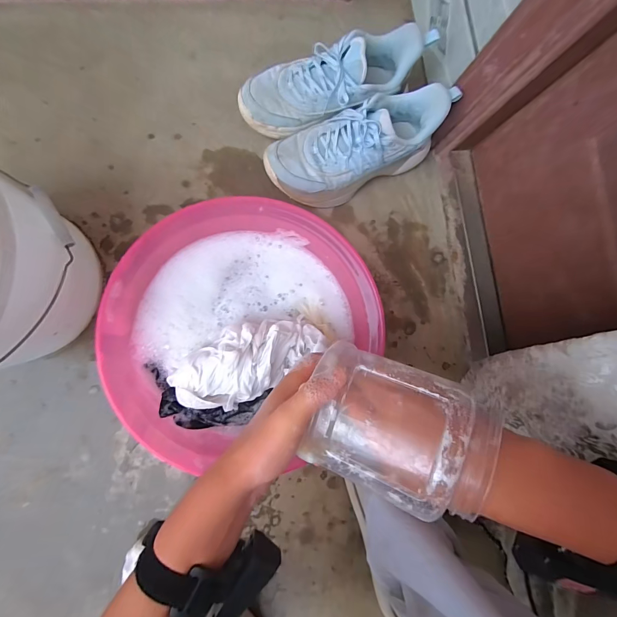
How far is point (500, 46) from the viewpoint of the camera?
407 millimetres

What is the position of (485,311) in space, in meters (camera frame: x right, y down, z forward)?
(0.291, 0.005, 0.539)

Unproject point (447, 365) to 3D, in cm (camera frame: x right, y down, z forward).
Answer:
(24.0, 9.9, 56.6)

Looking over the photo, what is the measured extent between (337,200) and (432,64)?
275 mm

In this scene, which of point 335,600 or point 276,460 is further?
point 335,600

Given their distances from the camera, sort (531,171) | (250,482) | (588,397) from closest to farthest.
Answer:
(250,482) < (588,397) < (531,171)

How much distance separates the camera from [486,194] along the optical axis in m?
0.52

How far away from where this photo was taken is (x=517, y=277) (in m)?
0.50

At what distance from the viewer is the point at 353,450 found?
0.843ft

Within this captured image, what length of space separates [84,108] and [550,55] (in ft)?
2.02

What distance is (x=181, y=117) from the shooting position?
20.10 inches

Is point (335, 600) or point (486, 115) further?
point (335, 600)

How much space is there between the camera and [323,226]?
0.44m

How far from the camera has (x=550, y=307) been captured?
45.9 centimetres

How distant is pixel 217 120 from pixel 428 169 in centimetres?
36.4

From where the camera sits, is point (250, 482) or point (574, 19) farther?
point (574, 19)

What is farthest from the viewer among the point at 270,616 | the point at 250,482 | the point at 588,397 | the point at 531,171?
the point at 270,616

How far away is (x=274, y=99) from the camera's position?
1.591 feet

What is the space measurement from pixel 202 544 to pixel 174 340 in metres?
0.25

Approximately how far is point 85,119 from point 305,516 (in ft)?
2.29

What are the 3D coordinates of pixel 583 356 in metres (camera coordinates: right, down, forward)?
(0.255, 0.045, 0.303)

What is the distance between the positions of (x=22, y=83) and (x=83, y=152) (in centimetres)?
14.1

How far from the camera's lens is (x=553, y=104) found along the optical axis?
399 millimetres
